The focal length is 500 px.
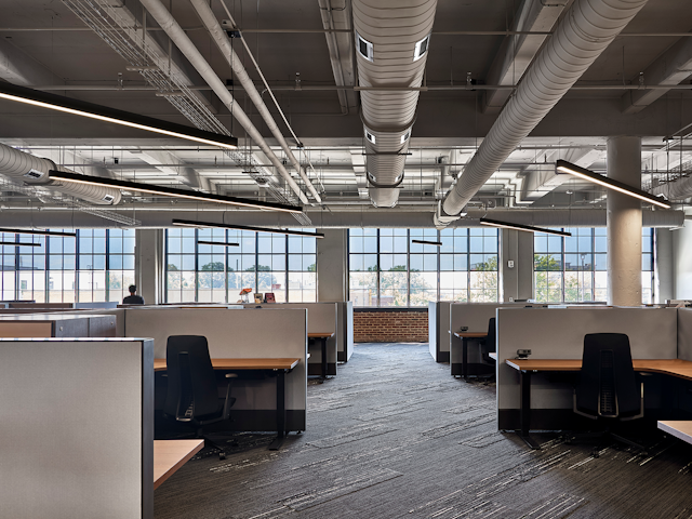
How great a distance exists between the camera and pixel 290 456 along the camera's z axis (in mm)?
4326

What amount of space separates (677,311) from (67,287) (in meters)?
14.7

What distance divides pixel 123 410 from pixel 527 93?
12.0ft

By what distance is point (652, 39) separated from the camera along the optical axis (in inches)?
196

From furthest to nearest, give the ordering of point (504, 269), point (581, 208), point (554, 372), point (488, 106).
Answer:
1. point (504, 269)
2. point (581, 208)
3. point (488, 106)
4. point (554, 372)

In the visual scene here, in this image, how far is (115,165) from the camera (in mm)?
9956

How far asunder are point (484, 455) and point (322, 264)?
9.94 metres

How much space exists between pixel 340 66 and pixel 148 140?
120 inches

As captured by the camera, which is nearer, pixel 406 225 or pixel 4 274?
pixel 406 225

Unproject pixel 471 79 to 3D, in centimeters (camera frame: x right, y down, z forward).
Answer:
(151, -215, 598)

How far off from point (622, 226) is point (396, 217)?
17.9ft

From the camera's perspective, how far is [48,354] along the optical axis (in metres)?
1.87

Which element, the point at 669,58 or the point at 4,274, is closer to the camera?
the point at 669,58

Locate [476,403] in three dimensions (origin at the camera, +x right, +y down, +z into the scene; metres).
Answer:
(1.64, 1.81, 6.29)

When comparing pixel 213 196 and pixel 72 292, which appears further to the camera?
pixel 72 292

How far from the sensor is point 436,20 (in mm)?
4710

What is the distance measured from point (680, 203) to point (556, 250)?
4.62 metres

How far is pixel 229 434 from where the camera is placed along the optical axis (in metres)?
4.99

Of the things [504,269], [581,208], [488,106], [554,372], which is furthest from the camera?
[504,269]

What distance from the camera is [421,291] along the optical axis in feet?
46.9

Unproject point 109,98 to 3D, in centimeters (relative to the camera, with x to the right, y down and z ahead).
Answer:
(-300, -204, 640)

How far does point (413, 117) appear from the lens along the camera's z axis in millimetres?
4587

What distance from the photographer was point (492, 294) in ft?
46.6
